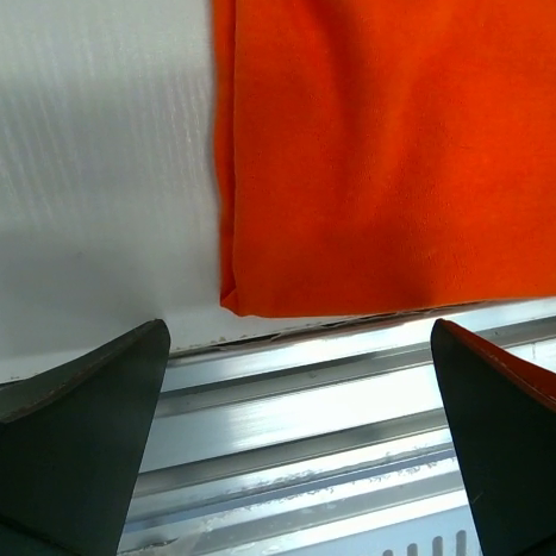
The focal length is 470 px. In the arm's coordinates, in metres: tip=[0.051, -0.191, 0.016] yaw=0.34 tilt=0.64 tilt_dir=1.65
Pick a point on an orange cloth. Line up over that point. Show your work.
Orange cloth: pixel (431, 144)
Going straight down, the gripper lands at: (284, 326)
Error right in the image ≈ 0.049 m
Error up in the image ≈ 0.061 m
Image right, in the arm's axes = (cos(yaw), sin(yaw)) = (cos(0.34), sin(0.34)) = (0.943, 0.333)
Image up, in the arm's axes = (-sin(yaw), cos(yaw)) = (-0.333, 0.943)
Move = error right × image right + error up × image up = 0.049 × (0.943, 0.333) + 0.061 × (-0.333, 0.943) = (0.026, 0.074) m
Target = tip + move = (0.051, -0.191) + (0.026, 0.074) = (0.077, -0.117) m
Length of the move = √(0.026² + 0.074²) = 0.078 m
Lined up before the move (within 0.02 m)? 0.078 ≥ 0.02, so no
